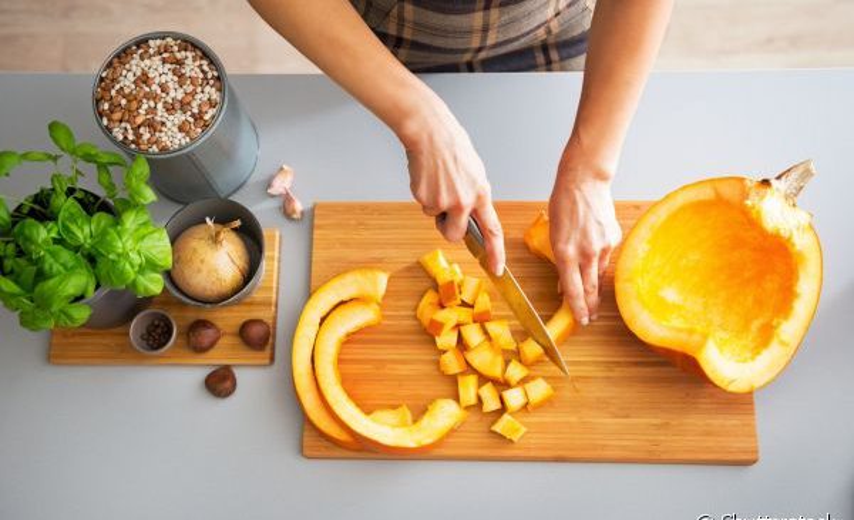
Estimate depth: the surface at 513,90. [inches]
52.3 in

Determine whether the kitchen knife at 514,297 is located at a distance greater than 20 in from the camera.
yep

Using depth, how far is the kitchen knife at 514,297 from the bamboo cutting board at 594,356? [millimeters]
107 mm

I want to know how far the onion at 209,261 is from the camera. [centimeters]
119.0 cm

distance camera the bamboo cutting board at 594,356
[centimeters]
123.8 cm

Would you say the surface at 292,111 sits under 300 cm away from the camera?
yep

